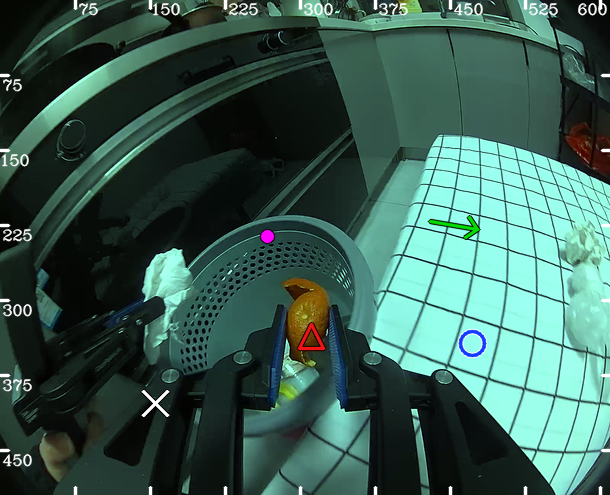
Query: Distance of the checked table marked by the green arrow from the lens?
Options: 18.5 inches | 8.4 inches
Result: 8.4 inches
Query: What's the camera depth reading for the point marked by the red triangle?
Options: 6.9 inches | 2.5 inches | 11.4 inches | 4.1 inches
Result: 4.1 inches
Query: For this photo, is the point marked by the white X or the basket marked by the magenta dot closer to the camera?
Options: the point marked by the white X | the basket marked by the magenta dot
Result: the point marked by the white X
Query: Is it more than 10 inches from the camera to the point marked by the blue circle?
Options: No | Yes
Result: No
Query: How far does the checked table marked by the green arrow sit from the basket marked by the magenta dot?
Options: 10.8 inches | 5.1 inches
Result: 10.8 inches
